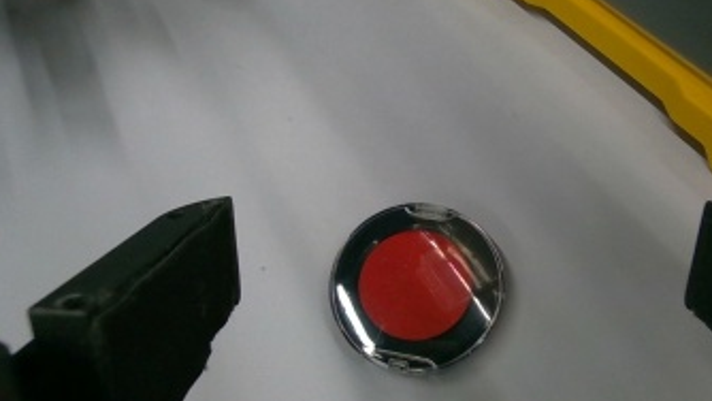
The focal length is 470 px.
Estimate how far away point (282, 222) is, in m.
0.19
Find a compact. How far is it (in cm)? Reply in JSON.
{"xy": [416, 276], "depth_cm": 16.8}
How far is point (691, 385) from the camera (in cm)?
15.0
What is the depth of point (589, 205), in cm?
18.6
